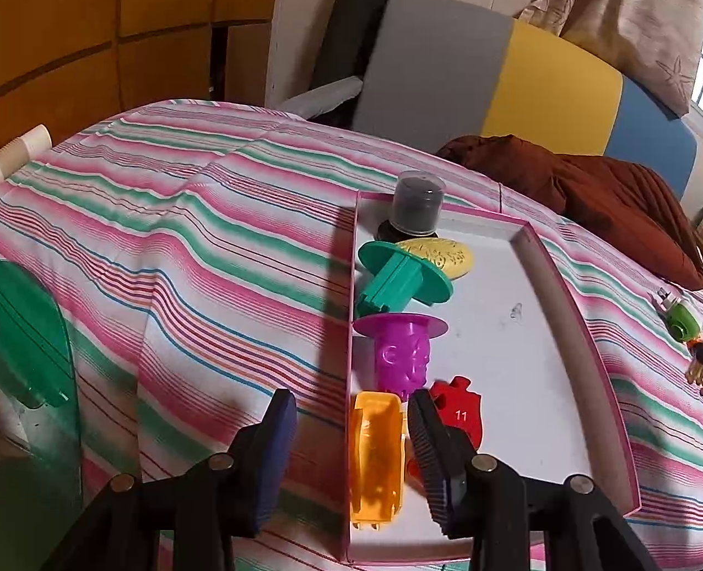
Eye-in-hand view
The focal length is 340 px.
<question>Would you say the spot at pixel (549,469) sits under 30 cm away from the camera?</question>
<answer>yes</answer>
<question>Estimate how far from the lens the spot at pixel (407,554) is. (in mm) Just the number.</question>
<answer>129</answer>
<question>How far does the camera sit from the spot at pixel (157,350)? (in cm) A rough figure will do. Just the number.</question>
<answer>19</answer>
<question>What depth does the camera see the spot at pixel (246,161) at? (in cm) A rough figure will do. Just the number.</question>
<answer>39</answer>
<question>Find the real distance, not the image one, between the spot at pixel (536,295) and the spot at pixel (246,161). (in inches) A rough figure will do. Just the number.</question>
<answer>14</answer>
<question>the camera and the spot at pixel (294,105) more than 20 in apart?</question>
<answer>yes</answer>
